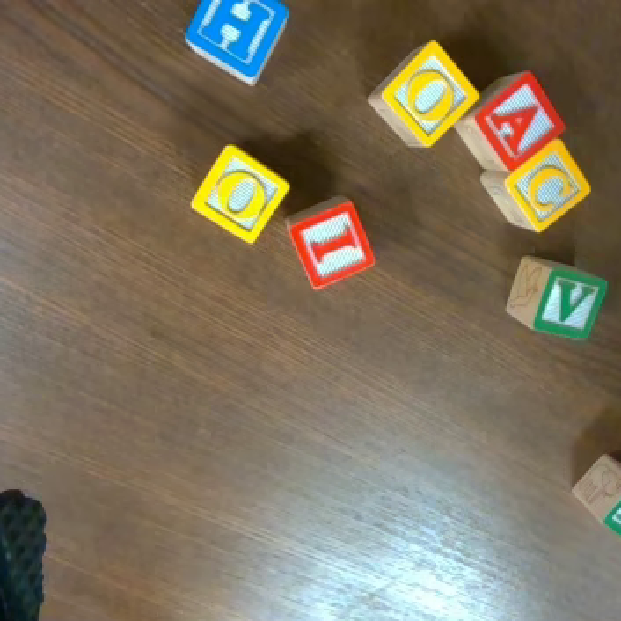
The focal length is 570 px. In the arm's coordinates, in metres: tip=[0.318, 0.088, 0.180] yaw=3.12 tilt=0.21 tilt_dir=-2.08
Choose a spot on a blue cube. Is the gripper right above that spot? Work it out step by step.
Blue cube: at (236, 29)
Going straight down, the gripper lands at: (283, 282)
Error right in the picture ≈ -0.018 m
Error up in the picture ≈ 0.107 m
Picture right, in the arm's axes = (cos(yaw), sin(yaw)) = (cos(3.12), sin(3.12)) = (-1.000, 0.022)
Picture up, in the arm's axes = (-sin(yaw), cos(yaw)) = (-0.022, -1.000)
Move = error right * picture right + error up * picture up = -0.018 * (-1.000, 0.022) + 0.107 * (-0.022, -1.000) = (0.016, -0.107) m
Goal = tip + move = (0.318, 0.088) + (0.016, -0.107) = (0.334, -0.019) m
Distance to move = sqrt(0.016^2 + (-0.107)^2) = 0.108 m
Lined up (within 0.02 m)? 0.108 >= 0.02, so no
